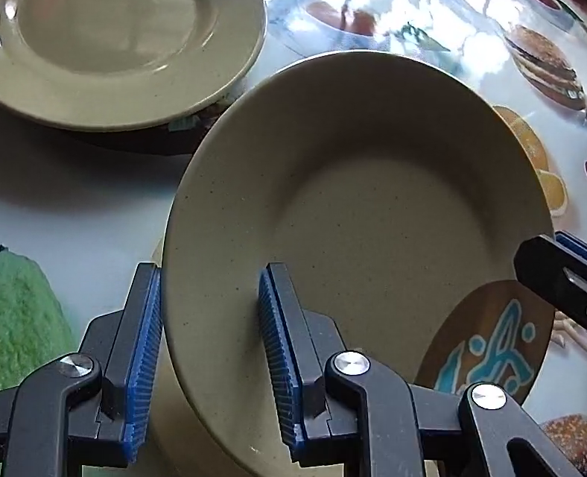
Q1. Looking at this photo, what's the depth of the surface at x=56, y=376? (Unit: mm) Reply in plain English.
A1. I'd say 74 mm.

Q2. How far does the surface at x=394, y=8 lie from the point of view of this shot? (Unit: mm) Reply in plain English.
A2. Somewhere near 261 mm.

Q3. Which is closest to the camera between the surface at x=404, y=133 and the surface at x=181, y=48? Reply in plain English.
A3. The surface at x=404, y=133, I think.

